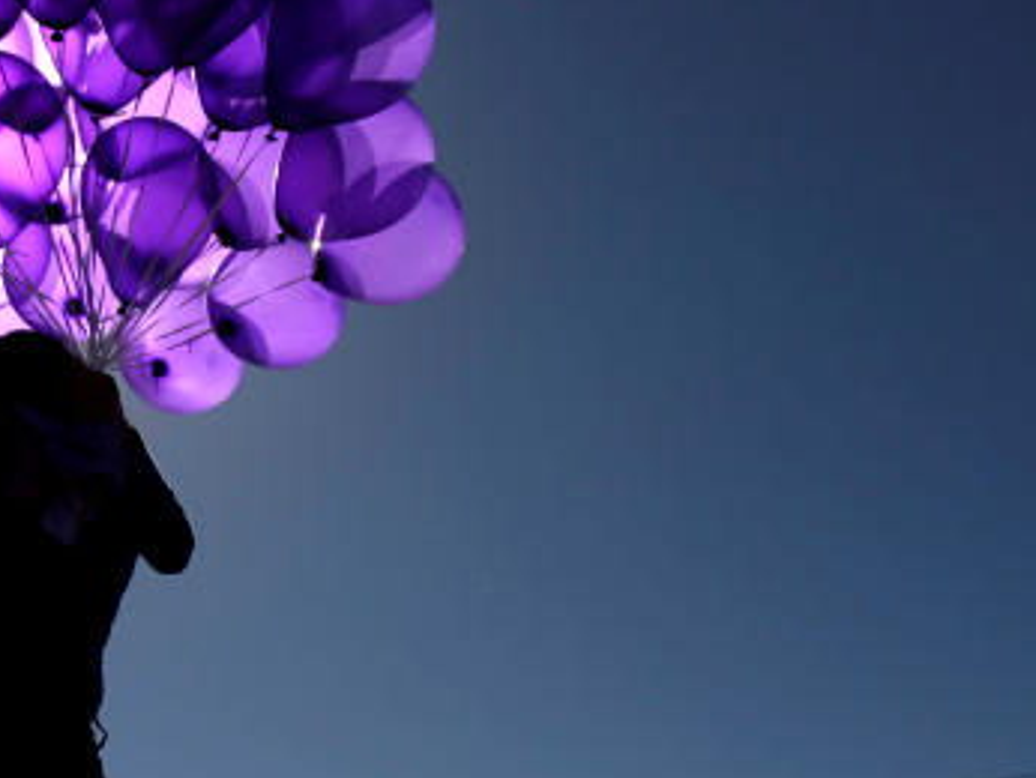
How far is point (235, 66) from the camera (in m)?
3.994
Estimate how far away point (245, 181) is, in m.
4.258
